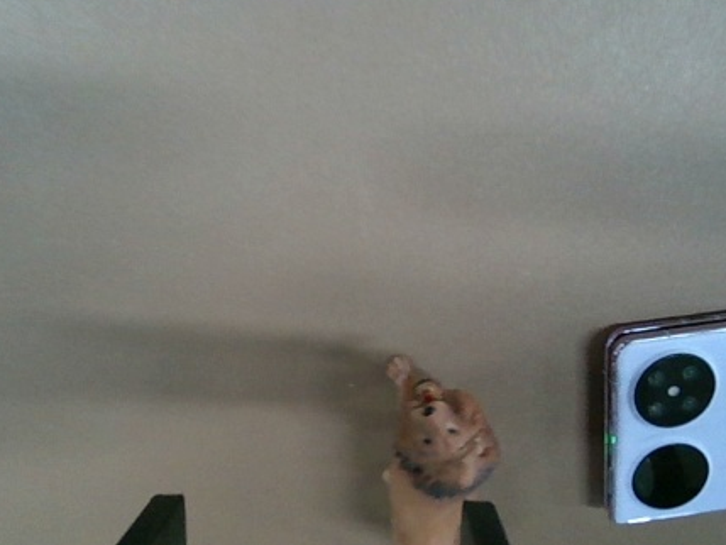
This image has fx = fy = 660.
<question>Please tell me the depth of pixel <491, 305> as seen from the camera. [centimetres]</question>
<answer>25.4 centimetres.</answer>
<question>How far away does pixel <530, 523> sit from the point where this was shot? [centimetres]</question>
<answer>28.3 centimetres.</answer>
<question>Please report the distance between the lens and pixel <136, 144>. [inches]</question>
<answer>9.2 inches.</answer>
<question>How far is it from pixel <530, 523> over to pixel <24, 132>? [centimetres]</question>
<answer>25.5 centimetres.</answer>
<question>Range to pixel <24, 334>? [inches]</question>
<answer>9.9 inches.</answer>
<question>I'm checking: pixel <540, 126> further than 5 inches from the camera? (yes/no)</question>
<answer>Yes.</answer>
